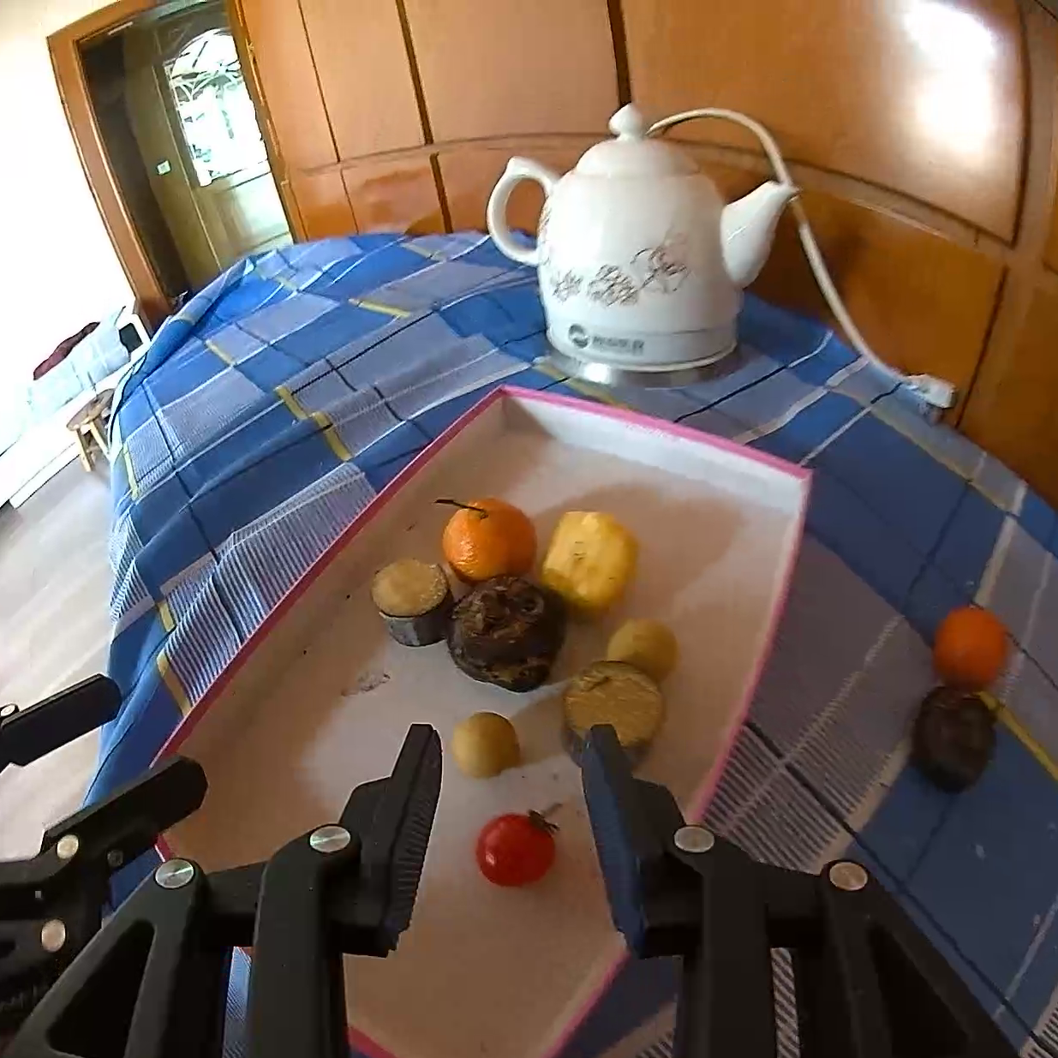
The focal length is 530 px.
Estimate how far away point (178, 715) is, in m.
0.229
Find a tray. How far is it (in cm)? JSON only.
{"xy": [490, 976], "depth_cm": 14.7}
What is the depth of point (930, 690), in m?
0.187
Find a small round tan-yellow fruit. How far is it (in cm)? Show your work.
Pixel: (486, 748)
Edges: (454, 759), (515, 729)
Size in pixels = sqrt((515 - 454)**2 + (759 - 729)**2) = 68 px
Physical size ~ 2.5 cm
Depth = focal length * physical size / size in pixels = 530 * 2.5 / 68 = 19.5 cm
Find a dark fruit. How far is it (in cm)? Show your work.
Pixel: (505, 640)
Edges: (452, 614), (559, 647)
Size in pixels = sqrt((559 - 452)**2 + (647 - 614)**2) = 112 px
Physical size ~ 4.5 cm
Depth = focal length * physical size / size in pixels = 530 * 4.5 / 112 = 21.3 cm
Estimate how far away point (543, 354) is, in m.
0.385
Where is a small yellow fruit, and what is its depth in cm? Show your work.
Pixel: (590, 558)
Edges: (564, 598), (614, 518)
Size in pixels = sqrt((614 - 564)**2 + (598 - 518)**2) = 94 px
Physical size ~ 4.1 cm
Depth = focal length * physical size / size in pixels = 530 * 4.1 / 94 = 23.1 cm
